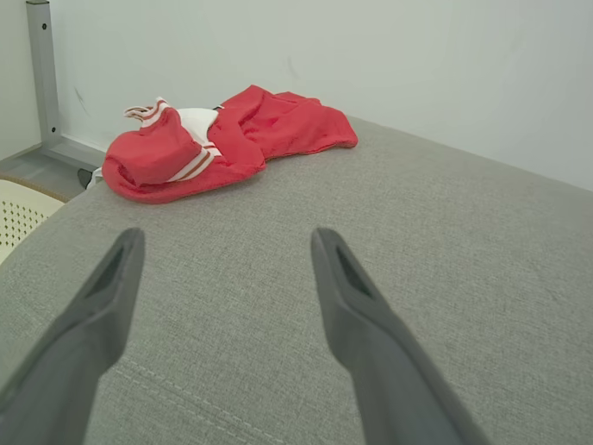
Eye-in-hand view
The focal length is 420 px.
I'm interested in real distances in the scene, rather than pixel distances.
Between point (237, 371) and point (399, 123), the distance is 554 millimetres.
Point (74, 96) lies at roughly 817 millimetres from the camera.
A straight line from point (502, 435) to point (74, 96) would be 909 millimetres long.
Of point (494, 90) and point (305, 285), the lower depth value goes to point (305, 285).
